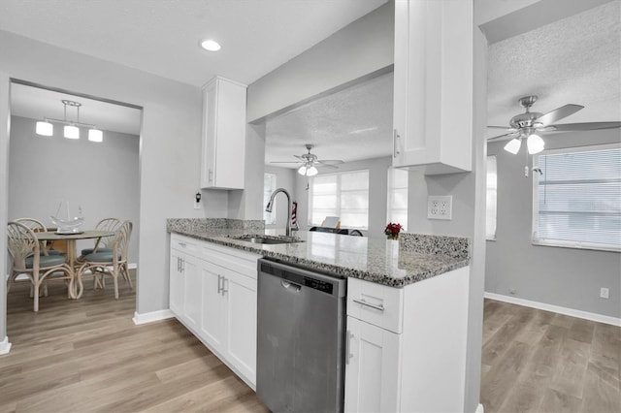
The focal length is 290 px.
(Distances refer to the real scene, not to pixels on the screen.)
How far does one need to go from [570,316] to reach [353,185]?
494 centimetres

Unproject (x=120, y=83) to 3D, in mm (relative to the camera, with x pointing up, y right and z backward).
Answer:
(1167, -1804, -2770)

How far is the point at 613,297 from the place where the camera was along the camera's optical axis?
11.5ft

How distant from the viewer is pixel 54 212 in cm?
467

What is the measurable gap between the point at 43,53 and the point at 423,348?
3.45m

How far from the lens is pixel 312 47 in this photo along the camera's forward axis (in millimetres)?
2314

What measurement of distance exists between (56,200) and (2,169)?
301 centimetres

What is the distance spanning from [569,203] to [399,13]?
4093 millimetres

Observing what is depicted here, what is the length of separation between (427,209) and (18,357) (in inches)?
122

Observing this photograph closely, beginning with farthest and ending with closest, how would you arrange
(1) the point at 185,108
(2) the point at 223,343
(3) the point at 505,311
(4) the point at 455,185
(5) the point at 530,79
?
1. (3) the point at 505,311
2. (1) the point at 185,108
3. (5) the point at 530,79
4. (2) the point at 223,343
5. (4) the point at 455,185

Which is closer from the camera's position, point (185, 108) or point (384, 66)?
point (384, 66)

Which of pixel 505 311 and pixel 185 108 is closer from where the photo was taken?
pixel 185 108

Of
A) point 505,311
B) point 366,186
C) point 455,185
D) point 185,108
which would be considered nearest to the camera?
point 455,185

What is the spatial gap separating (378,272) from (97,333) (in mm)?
2811

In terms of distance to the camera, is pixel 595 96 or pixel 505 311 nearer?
pixel 595 96

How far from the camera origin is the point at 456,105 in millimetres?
1356

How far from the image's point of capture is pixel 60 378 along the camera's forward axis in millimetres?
1923

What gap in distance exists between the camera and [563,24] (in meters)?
1.90

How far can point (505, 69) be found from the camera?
8.11ft

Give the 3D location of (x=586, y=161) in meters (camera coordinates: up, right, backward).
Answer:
(0.59, 3.62, -3.82)

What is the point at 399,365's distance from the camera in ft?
3.33

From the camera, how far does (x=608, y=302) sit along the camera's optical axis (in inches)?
139

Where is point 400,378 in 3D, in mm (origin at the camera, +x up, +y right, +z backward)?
(-603, 314, -1021)
